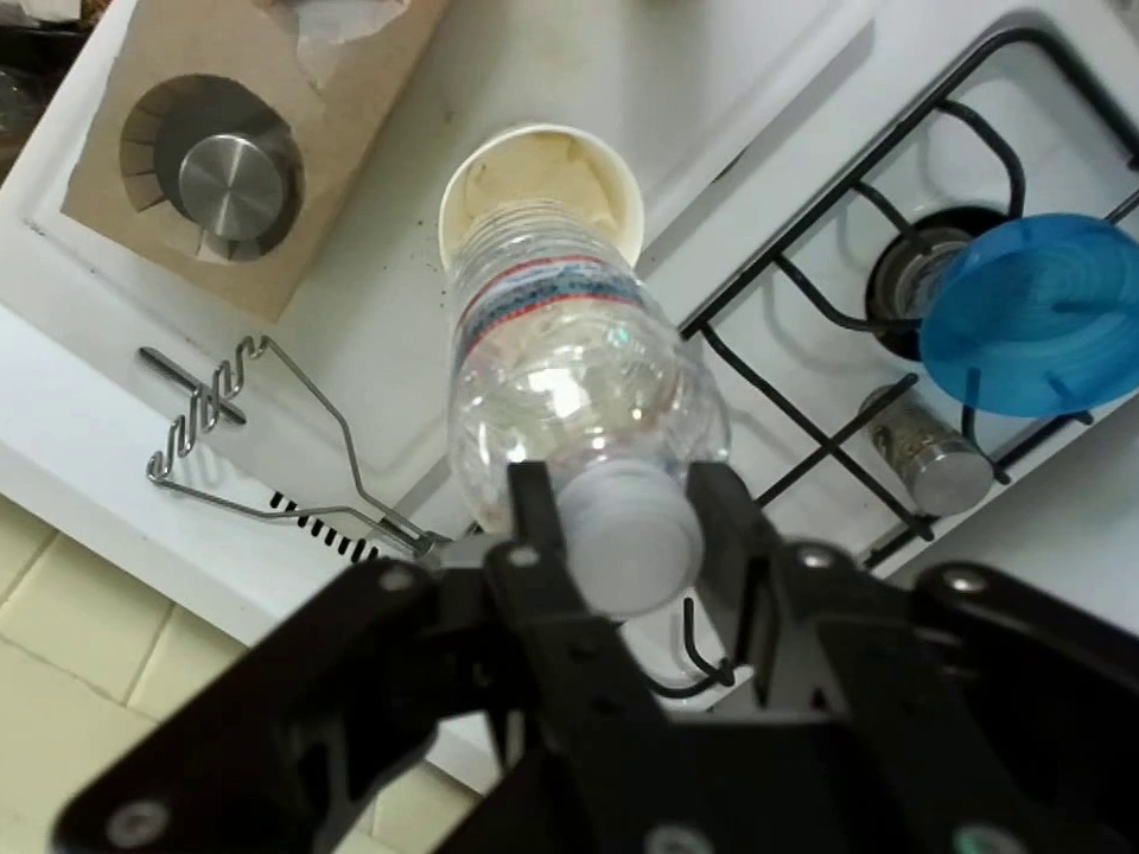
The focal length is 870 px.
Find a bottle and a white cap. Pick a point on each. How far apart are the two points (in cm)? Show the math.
Bottle: pixel (584, 393), depth ≈ 19.3 cm
White cap: pixel (631, 526), depth ≈ 15.9 cm
Offset across the image ≈ 2.6 cm
Depth offset = 19.3 - 15.9 = 3.4 cm
Total distance = √(offset across the image² + depth offset²) = √(2.6² + 3.4²) = 4.3 cm
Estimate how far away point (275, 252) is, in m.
0.408
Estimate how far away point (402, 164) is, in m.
0.464
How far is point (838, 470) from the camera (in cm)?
59.3
